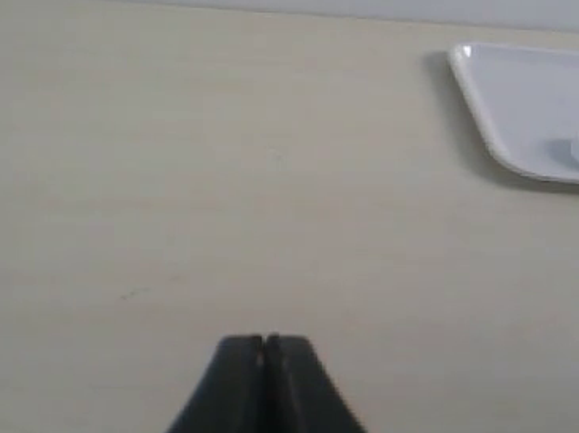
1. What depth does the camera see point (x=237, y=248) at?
42 cm
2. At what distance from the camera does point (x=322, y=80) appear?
59 cm
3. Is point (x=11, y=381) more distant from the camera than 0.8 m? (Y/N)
N
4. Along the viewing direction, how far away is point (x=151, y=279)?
40 cm
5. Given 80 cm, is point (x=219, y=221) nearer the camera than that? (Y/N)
Y
